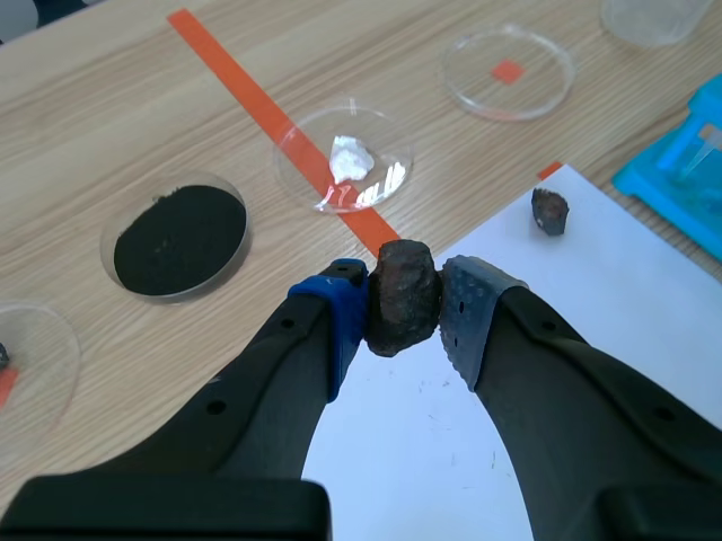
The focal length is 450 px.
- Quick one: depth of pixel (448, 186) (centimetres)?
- 27.7 centimetres.
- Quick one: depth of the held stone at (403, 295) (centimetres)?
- 12.4 centimetres.
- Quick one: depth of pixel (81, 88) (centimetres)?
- 33.9 centimetres.
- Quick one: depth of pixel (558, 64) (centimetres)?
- 32.0 centimetres.
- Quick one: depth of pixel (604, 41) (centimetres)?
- 33.1 centimetres.
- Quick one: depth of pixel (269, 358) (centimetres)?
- 8.6 centimetres.
